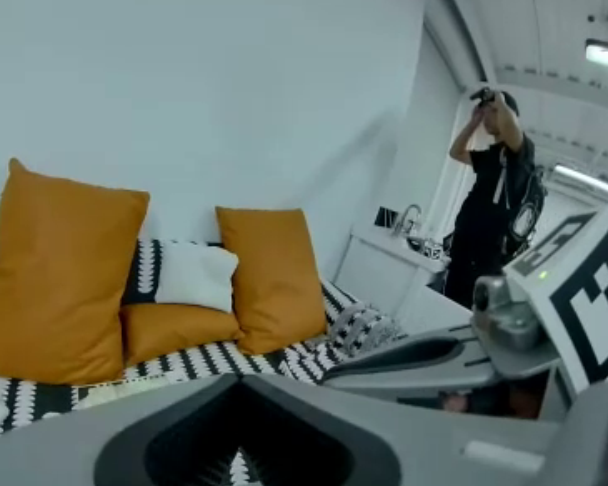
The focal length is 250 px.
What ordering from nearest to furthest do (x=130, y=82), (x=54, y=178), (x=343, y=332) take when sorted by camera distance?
(x=54, y=178)
(x=130, y=82)
(x=343, y=332)

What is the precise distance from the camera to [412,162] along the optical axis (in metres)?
2.41

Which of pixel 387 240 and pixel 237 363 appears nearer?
pixel 237 363

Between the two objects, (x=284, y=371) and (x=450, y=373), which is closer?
(x=450, y=373)

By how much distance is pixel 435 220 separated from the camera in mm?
3157

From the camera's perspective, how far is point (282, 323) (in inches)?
32.54

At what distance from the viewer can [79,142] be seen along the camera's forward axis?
469 mm

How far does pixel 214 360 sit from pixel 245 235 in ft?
1.38

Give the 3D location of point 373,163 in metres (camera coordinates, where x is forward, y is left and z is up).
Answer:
(1.495, -0.423, 0.464)

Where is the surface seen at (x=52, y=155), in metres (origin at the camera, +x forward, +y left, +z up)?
(0.425, 0.631, 0.244)

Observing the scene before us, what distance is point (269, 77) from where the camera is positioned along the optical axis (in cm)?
83.0

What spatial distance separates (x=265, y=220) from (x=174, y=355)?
56.0cm

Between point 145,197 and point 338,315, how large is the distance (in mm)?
815

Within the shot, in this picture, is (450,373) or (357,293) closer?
(450,373)

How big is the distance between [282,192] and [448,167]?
9.670ft

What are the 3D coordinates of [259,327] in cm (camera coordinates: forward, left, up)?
(78.2, 13.9, -27.4)

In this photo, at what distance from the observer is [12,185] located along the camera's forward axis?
1.039 feet

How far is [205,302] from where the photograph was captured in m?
0.70

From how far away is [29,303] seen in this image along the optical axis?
306 millimetres

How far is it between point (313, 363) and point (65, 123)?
104.3cm

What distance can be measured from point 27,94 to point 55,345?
63.2 centimetres

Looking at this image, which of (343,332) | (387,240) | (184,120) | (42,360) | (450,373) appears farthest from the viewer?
(387,240)

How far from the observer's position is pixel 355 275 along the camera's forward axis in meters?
1.51
